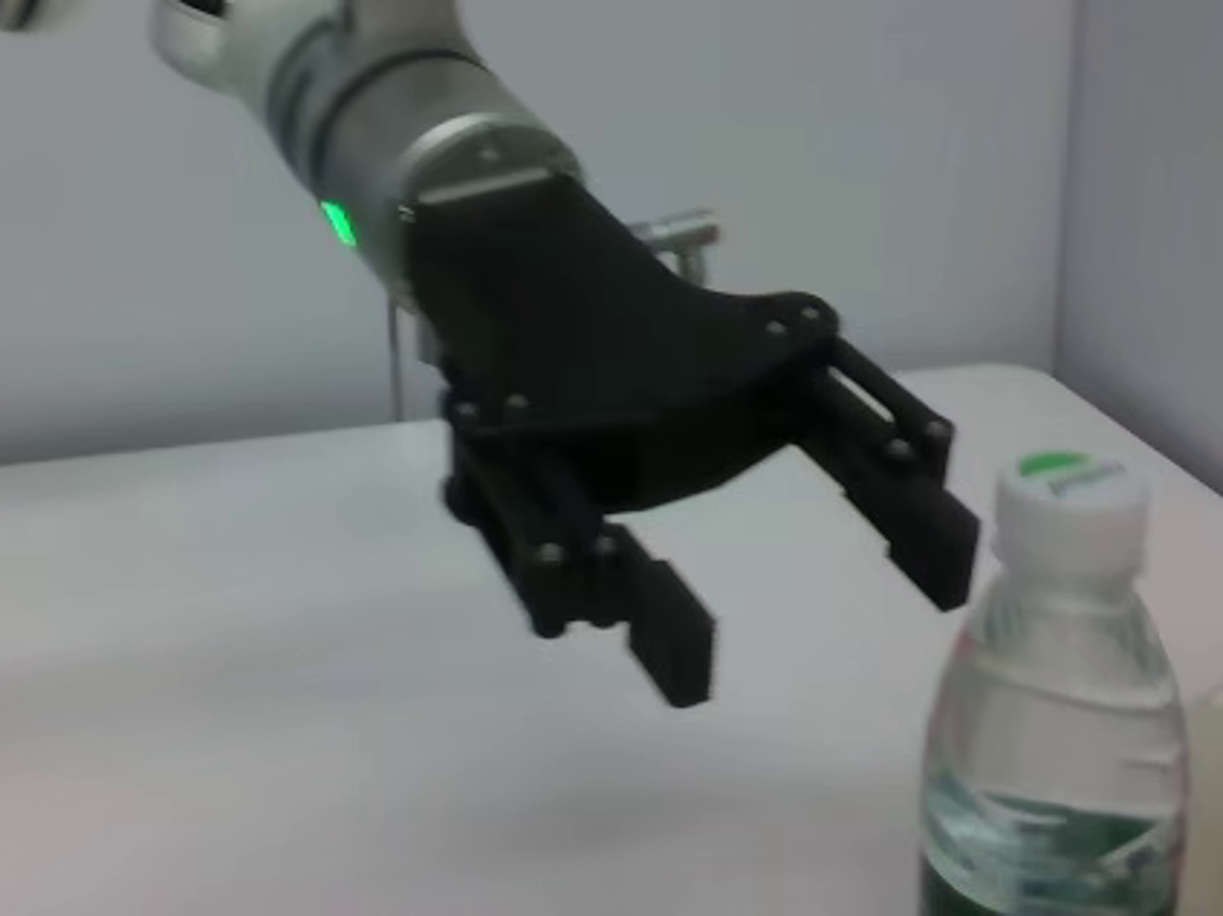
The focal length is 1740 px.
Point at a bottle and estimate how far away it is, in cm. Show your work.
Position in the image: (1053, 764)
Edges: (941, 683), (1175, 683)
Size in the image = 1175 - 941 = 234 px
True size: about 5.1 cm
Depth = focal length * true size / size in the image = 1740 * 5.1 / 234 = 37.9 cm
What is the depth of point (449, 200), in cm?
41.1
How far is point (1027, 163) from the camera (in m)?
0.932
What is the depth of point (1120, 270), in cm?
88.6
